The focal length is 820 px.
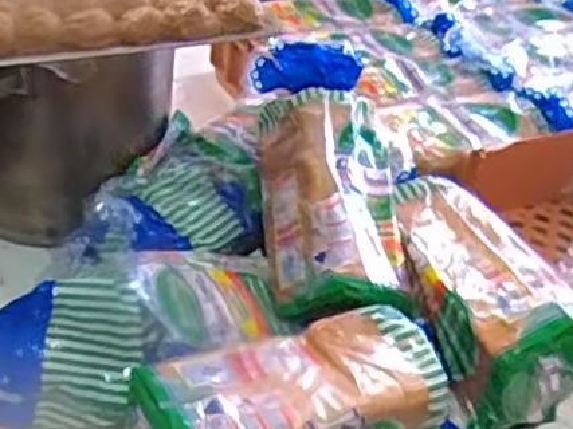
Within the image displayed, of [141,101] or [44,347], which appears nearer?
[44,347]

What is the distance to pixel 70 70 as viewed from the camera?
2.595ft

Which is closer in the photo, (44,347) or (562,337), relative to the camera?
(44,347)

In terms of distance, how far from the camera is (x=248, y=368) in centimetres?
70.4

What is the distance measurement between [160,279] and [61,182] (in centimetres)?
22.5

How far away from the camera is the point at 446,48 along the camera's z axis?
1244 mm

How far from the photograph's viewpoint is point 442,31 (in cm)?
127.6

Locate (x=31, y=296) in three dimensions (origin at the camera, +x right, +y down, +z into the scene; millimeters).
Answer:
(-223, 73, 701)

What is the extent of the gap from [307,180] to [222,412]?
32.3 centimetres

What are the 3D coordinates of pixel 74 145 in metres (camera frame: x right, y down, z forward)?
(-0.233, -0.076, 0.881)

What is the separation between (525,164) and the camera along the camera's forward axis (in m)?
1.071

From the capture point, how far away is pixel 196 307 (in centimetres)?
77.3

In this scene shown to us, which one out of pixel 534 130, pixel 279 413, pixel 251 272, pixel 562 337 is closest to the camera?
pixel 279 413

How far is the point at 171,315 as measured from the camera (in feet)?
2.460

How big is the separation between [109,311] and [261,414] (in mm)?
164

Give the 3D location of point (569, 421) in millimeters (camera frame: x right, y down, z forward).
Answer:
(280, 208, 874)

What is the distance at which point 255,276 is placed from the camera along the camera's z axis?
865 mm

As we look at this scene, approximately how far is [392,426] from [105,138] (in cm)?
42.4

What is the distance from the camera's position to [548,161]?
3.573ft

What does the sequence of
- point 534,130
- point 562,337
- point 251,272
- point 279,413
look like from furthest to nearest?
point 534,130, point 251,272, point 562,337, point 279,413

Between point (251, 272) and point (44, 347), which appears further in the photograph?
point (251, 272)

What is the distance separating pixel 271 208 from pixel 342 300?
168mm

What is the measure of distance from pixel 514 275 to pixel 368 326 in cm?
18.1
